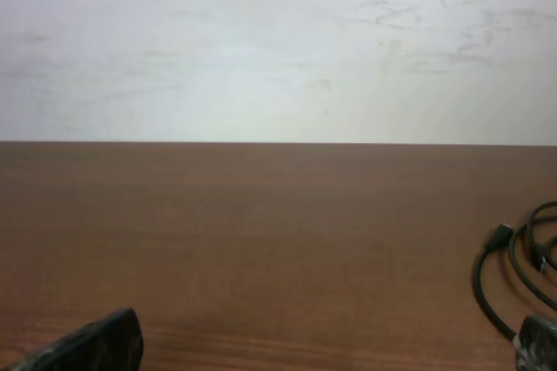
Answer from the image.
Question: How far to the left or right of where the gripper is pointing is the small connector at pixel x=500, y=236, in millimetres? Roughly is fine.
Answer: right: 169 mm

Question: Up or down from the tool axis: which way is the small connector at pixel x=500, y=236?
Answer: down

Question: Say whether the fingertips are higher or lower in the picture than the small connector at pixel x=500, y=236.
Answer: lower

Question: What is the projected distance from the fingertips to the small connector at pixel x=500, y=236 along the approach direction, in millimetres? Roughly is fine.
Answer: 268 mm

